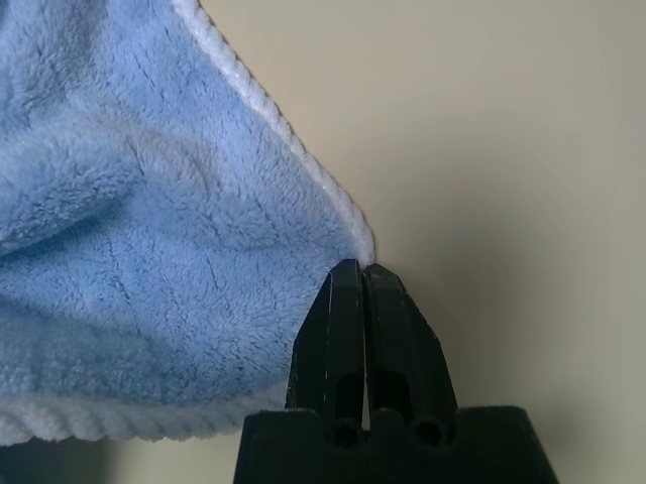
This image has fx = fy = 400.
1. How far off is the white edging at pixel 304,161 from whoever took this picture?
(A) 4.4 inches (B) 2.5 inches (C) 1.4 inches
(A) 4.4 inches
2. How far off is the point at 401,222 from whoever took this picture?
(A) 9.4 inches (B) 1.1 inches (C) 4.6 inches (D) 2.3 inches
(C) 4.6 inches
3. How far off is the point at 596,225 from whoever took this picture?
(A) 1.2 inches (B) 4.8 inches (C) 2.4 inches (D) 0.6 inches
(B) 4.8 inches
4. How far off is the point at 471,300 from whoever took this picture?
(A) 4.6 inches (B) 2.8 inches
(A) 4.6 inches
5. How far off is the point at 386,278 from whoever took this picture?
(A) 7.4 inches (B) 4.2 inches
(B) 4.2 inches
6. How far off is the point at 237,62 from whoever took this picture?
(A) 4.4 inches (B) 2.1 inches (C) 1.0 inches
(A) 4.4 inches
